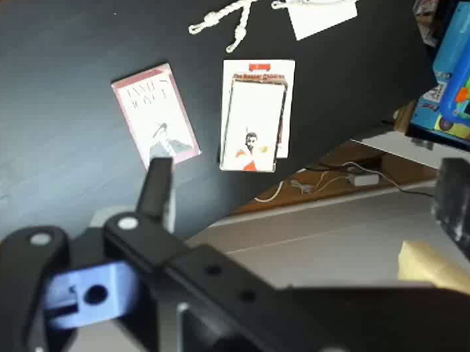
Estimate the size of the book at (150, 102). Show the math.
Physical size ≈ 16.6 cm
Edge pixels: (139, 73), (170, 156)
Apparent size = √((170 - 139)² + (156 - 73)²) = 89 px
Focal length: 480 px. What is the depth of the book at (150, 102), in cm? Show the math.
Distance = focal length · physical size / apparent size = 480 · 16.6 / 89 = 89.5 cm
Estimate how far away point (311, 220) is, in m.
1.463
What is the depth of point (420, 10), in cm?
127.9
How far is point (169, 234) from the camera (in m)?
0.110
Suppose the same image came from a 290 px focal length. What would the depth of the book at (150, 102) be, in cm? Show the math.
Distance = focal length · physical size / apparent size = 290 · 16.6 / 89 = 54.1 cm
